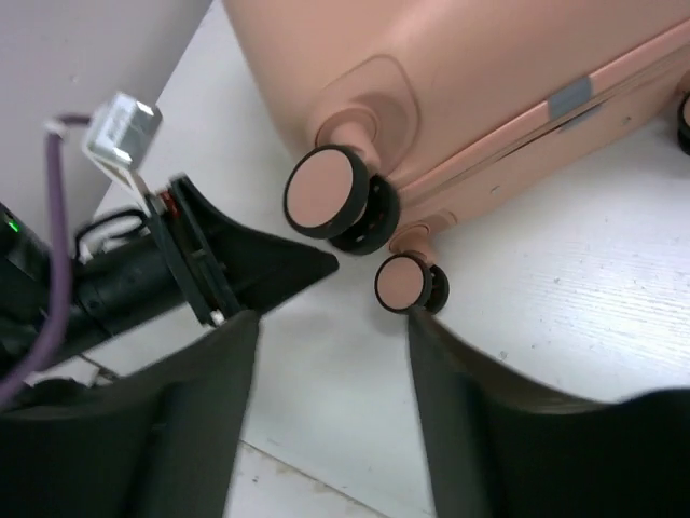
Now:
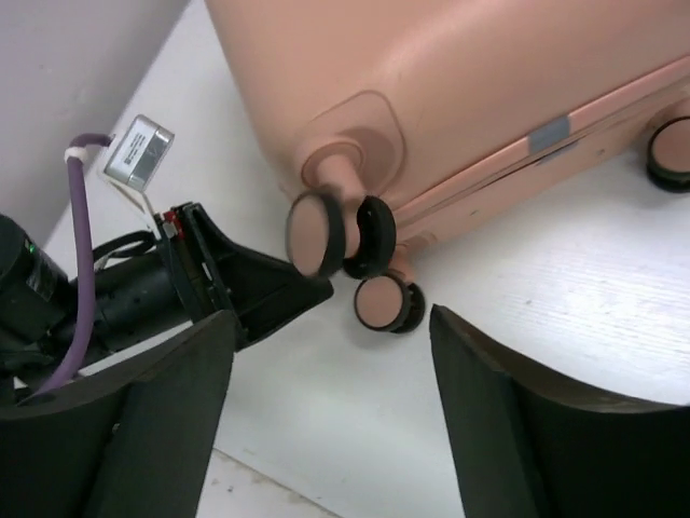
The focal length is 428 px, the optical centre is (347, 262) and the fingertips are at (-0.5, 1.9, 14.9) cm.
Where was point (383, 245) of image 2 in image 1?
[390, 217]
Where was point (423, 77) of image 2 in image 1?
[434, 38]
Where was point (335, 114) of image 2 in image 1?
[348, 80]
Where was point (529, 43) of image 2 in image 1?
out of view
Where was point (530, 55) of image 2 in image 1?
[546, 10]
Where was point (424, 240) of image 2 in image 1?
[443, 219]
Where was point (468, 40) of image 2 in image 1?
out of view
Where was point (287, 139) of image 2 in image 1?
[300, 111]
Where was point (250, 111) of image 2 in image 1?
[264, 90]
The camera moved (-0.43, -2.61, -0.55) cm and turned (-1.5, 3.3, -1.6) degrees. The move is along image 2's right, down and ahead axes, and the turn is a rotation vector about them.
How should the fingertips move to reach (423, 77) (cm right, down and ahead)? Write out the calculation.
Match in image 1: (434, 38)
Lens distortion: small
Corrected for the turn = (434, 38) rotated by (1.5, -3.3, 1.6) degrees = (416, 28)
Disparity in y = 28 - 77 = -49 px
Pixels from centre = 28 - 262 = -234 px
Depth = (focal length * move down - pixels from centre * move ahead) / disparity = (428 * (-2.61) - (-234) * (-0.55)) / (-49) = (-1117.08 - 128.7) / (-49) = -1245.78 / (-49) = 25.4 cm
Right of the camera = (x - centre x) * depth / focal length = (423 - 347) * 25.4 / 428 = 4.5 cm
Down from the camera = (y - centre y) * depth / focal length = (77 - 262) * 25.4 / 428 = -11.0 cm
Offset = (right, down, depth) - fingertips = (4.5, -11.0, 25.4) - (-0.5, 1.9, 14.9) = (5.0, -12.9, 10.5) cm
Would closing now pinch that exact spot? no
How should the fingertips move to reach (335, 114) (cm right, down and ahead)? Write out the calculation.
Match in image 1: (348, 80)
Lens distortion: small
Corrected for the turn = (348, 80) rotated by (1.5, -3.3, 1.6) degrees = (329, 66)
Disparity in y = 66 - 114 = -48 px
Pixels from centre = 66 - 262 = -196 px
Depth = (focal length * move down - pixels from centre * move ahead) / disparity = (428 * (-2.61) - (-196) * (-0.55)) / (-48) = (-1117.08 - 107.8) / (-48) = -1224.88 / (-48) = 25.5 cm
Right of the camera = (x - centre x) * depth / focal length = (335 - 347) * 25.5 / 428 = -0.7 cm
Down from the camera = (y - centre y) * depth / focal length = (114 - 262) * 25.5 / 428 = -8.8 cm
Offset = (right, down, depth) - fingertips = (-0.7, -8.8, 25.5) - (-0.5, 1.9, 14.9) = (-0.2, -10.7, 10.6) cm
Would closing now pinch that exact spot? no
